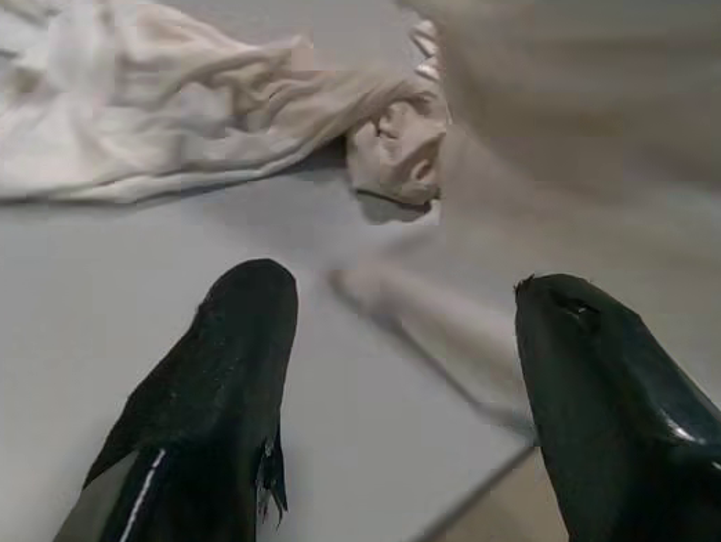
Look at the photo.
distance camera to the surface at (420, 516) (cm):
20.5
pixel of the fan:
Not in view.
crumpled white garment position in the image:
(137, 96)
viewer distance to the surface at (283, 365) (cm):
8.2
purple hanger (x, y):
Not in frame.
